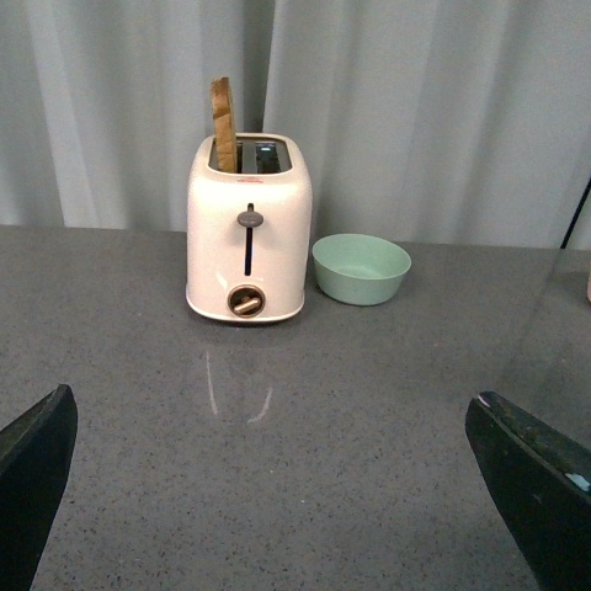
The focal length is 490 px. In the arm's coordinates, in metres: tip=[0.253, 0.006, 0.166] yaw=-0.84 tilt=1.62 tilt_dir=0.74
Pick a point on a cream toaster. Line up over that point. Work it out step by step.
Cream toaster: at (250, 216)
Going straight down, the gripper lands: below the image
Error right in the image ≈ 0.018 m
Error up in the image ≈ 0.363 m
Image right, in the arm's axes = (cos(yaw), sin(yaw)) = (cos(-0.84), sin(-0.84)) = (0.667, -0.745)
Image up, in the arm's axes = (-sin(yaw), cos(yaw)) = (0.745, 0.667)
Move = error right × image right + error up × image up = 0.018 × (0.667, -0.745) + 0.363 × (0.745, 0.667) = (0.282, 0.229) m
New position = tip + move = (0.253, 0.006) + (0.282, 0.229) = (0.535, 0.235) m
Length of the move = √(0.282² + 0.229²) = 0.363 m
Already lined up (within 0.02 m)? 0.363 ≥ 0.02, so no
